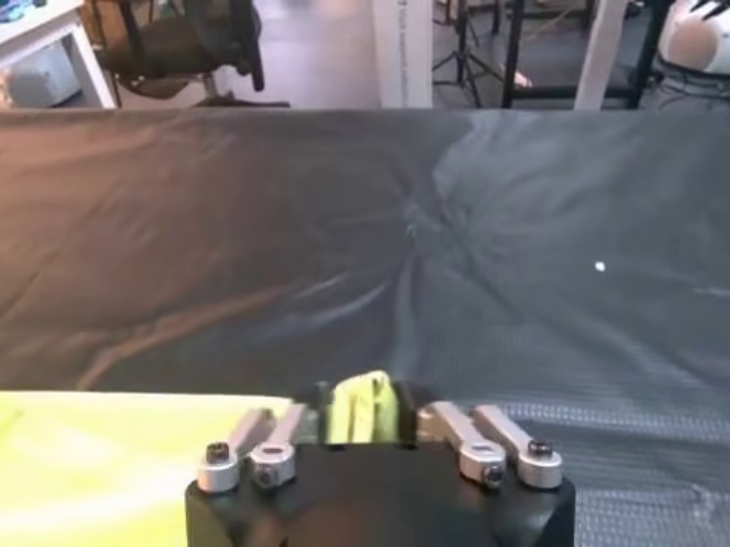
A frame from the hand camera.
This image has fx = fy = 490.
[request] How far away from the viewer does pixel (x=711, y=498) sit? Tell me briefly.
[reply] Pixel (x=711, y=498) is at a depth of 19.2 cm.
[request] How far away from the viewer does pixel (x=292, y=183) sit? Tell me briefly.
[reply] Pixel (x=292, y=183) is at a depth of 37.6 cm.
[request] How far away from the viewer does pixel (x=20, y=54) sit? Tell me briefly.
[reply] Pixel (x=20, y=54) is at a depth of 89.7 cm.
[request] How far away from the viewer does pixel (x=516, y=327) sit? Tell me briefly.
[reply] Pixel (x=516, y=327) is at a depth of 26.0 cm.
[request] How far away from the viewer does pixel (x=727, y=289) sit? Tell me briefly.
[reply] Pixel (x=727, y=289) is at a depth of 27.0 cm.
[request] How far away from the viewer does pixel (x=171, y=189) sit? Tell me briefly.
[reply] Pixel (x=171, y=189) is at a depth of 38.3 cm.
